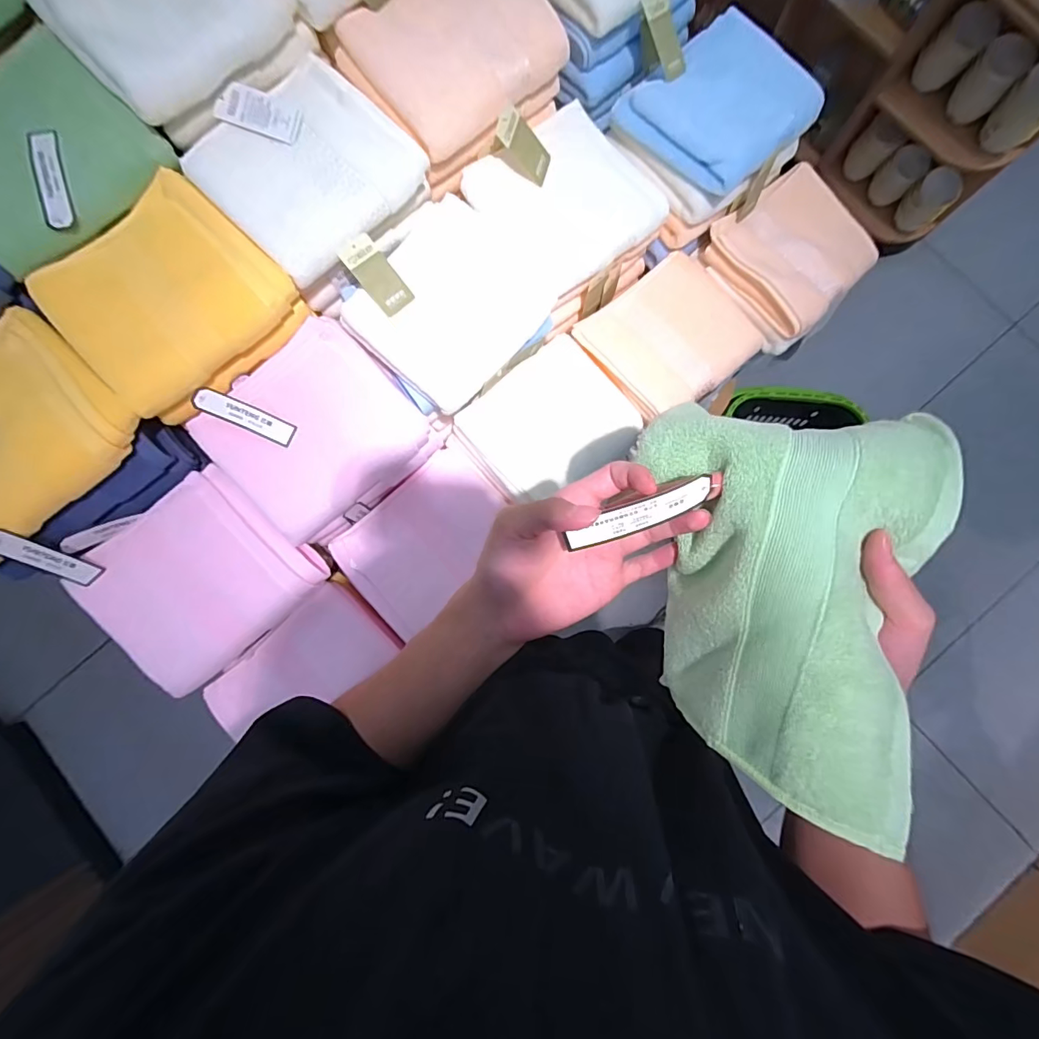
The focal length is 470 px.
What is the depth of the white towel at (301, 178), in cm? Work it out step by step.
Opposite edges: (269, 90), (396, 216)
Real size ≈ 18.1 cm
Size in pixels = √((396 − 269)² + (216 − 90)²) = 179 px
Distance = focal length × real size ÷ size in pixels = 470 × 18.1 ÷ 179 = 47.5 cm
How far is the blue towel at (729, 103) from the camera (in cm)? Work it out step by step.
Opposite edges: (659, 160), (787, 53)
Real size ≈ 18.9 cm
Size in pixels = √((787 − 659)² + (160 − 53)²) = 167 px
Distance = focal length × real size ÷ size in pixels = 470 × 18.9 ÷ 167 = 53.2 cm
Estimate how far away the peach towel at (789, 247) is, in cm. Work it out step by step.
Opposite edges: (735, 299), (853, 216)
Real size ≈ 18.1 cm
Size in pixels = √((853 − 735)² + (299 − 216)²) = 144 px
Distance = focal length × real size ÷ size in pixels = 470 × 18.1 ÷ 144 = 59.1 cm
